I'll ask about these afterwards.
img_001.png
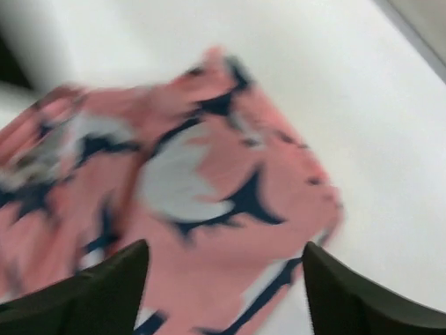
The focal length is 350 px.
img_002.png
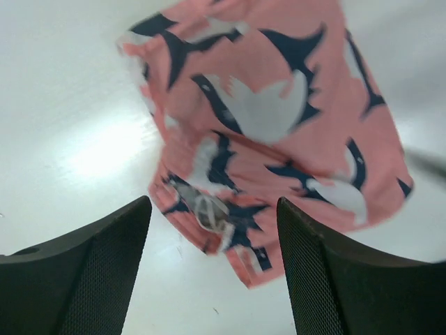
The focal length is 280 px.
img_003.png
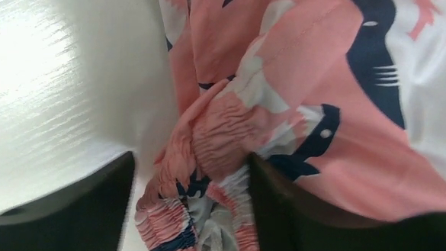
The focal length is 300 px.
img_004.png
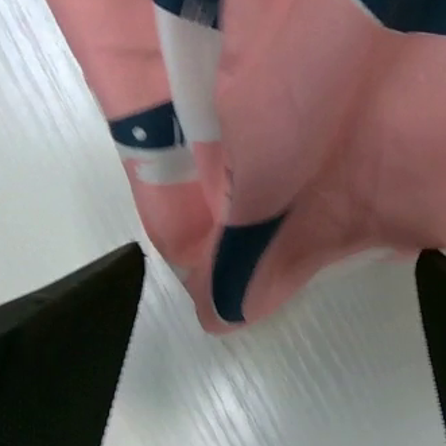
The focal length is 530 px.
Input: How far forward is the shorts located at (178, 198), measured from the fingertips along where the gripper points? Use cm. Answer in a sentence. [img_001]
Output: The fingertips would draw even with the shorts located at (178, 198) after a forward move of 9.5 cm.
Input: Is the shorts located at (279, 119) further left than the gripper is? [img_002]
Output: no
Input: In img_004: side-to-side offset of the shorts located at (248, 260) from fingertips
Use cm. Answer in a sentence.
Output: To line the gripper up with the shorts located at (248, 260), it needs to move 0.8 cm left.
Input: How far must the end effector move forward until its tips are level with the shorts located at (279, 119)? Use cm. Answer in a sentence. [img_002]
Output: In the gripper's forward direction, the gap from the tips to the shorts located at (279, 119) measures 11.1 cm.
